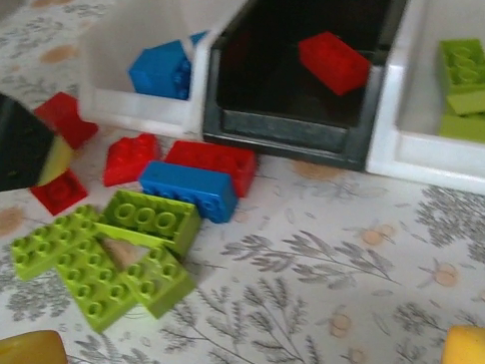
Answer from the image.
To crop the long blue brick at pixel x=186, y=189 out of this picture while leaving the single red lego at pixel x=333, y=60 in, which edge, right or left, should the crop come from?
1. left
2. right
1. left

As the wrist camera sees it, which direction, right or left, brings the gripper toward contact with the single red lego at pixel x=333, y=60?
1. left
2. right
2. right

